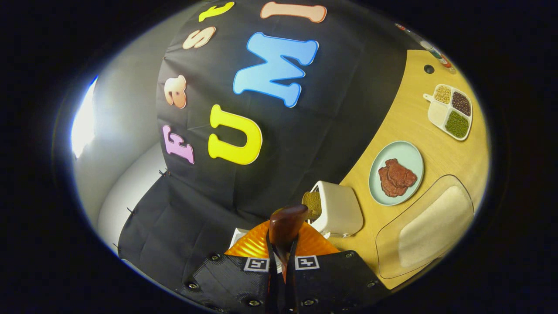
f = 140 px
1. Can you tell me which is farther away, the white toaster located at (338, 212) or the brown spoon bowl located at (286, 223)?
Looks like the white toaster.
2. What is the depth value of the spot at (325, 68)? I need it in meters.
That's 0.381 m.
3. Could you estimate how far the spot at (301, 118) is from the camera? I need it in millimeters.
525 mm from the camera.
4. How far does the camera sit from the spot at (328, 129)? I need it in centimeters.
52.3 cm from the camera.
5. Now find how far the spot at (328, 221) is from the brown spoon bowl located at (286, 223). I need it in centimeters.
The distance is about 32.4 cm.
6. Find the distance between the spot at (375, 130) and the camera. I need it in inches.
About 18.4 in.
